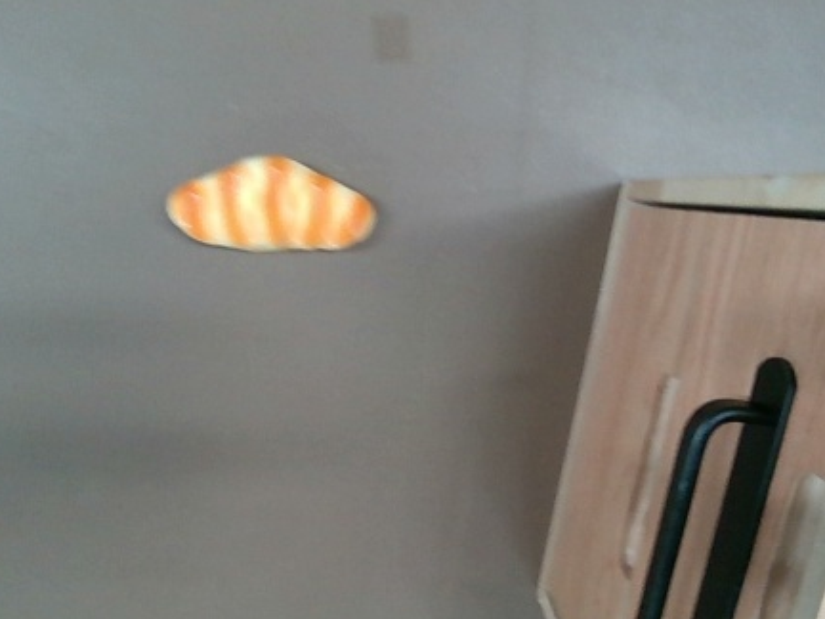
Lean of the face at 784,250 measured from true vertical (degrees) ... 0°
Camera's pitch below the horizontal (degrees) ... 81°
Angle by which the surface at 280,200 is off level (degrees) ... 9°
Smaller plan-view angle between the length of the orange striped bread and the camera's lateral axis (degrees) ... 0°
